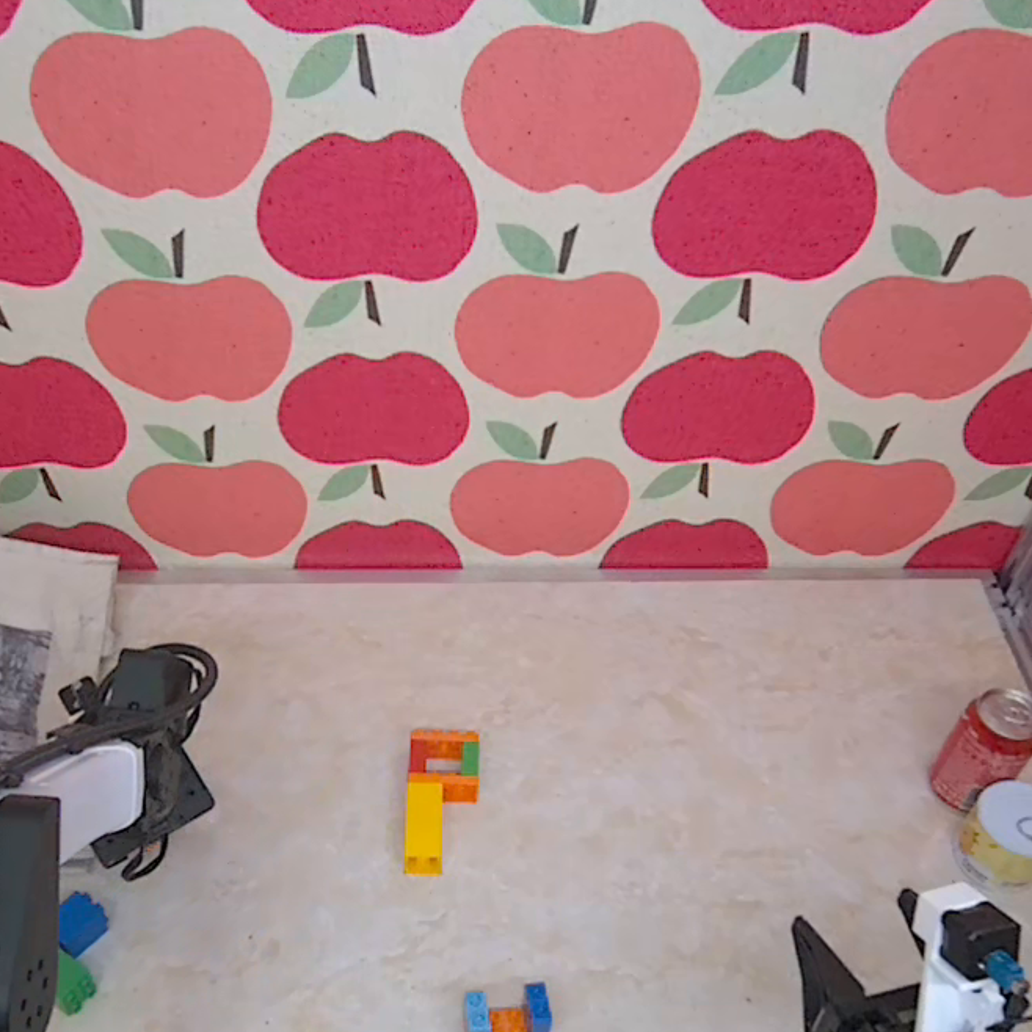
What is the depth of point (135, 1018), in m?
0.927
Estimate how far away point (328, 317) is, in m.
1.057
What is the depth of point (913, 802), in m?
1.059
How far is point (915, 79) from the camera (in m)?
0.906
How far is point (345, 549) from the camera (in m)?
1.269
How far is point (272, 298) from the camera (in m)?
1.046
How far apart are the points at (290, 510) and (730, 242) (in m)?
0.507
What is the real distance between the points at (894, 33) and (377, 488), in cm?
59.7
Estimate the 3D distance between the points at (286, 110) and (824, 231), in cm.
47.2
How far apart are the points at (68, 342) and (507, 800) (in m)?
0.589
